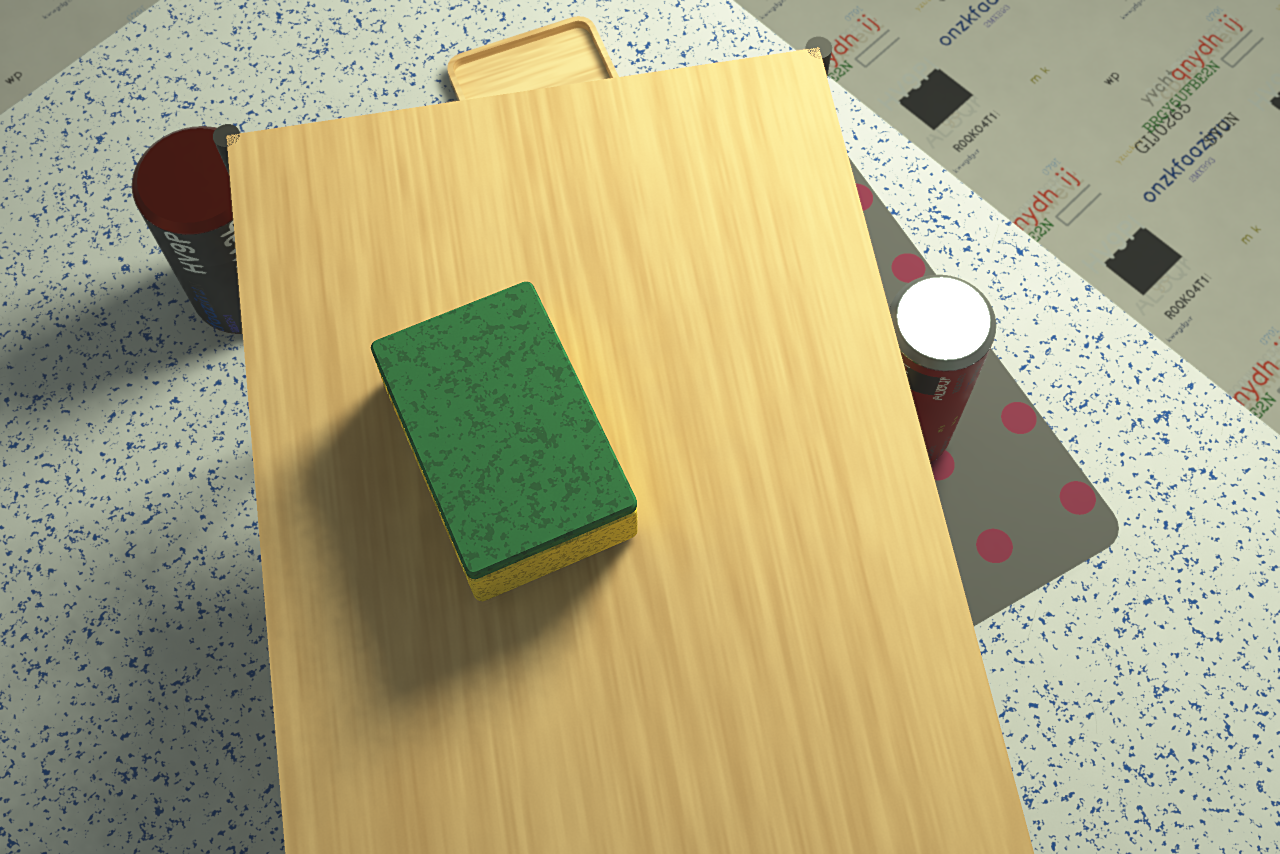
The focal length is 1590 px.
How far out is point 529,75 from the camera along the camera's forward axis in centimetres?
99.4

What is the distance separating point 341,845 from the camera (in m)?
0.536

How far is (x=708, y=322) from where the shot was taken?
2.015ft

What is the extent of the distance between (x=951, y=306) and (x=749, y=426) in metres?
0.222

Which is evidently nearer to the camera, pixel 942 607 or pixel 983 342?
pixel 942 607

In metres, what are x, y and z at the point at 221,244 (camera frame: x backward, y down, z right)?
(-0.833, -0.096, -0.220)

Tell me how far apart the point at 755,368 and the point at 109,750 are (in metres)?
0.436

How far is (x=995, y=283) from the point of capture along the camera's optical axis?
0.937 meters

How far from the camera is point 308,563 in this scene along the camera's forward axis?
57.6 centimetres

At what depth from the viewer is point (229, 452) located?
897 mm

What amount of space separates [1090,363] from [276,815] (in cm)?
51.5

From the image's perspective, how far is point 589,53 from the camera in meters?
1.001

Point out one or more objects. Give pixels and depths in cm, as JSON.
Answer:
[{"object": "sponge", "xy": [506, 440], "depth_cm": 56.0}]

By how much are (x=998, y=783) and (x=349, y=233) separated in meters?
0.323

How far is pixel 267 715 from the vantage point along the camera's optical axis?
0.837 m

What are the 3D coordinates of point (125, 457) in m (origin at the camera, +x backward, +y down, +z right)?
(-0.896, 0.017, -0.291)

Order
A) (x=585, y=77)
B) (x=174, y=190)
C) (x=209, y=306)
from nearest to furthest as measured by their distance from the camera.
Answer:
(x=174, y=190) → (x=209, y=306) → (x=585, y=77)

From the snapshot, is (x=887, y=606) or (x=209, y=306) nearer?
(x=887, y=606)
